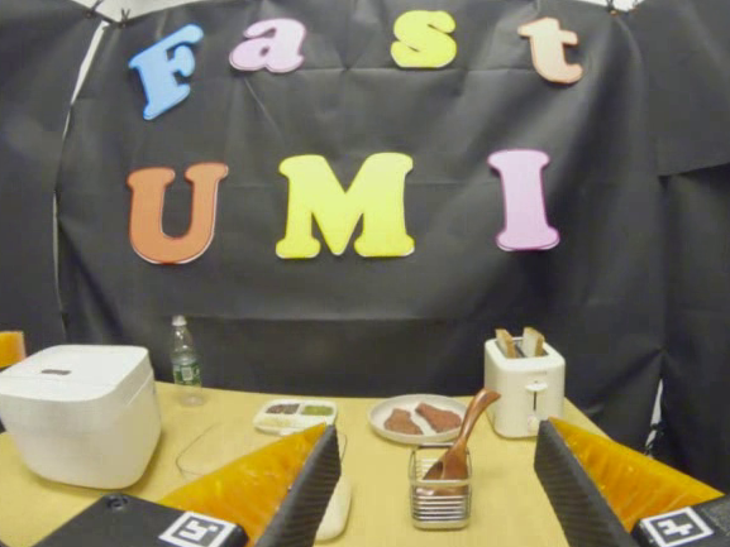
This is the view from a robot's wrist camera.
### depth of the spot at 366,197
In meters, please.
1.037 meters

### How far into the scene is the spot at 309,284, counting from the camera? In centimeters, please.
103.8 centimeters

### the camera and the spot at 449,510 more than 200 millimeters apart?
yes

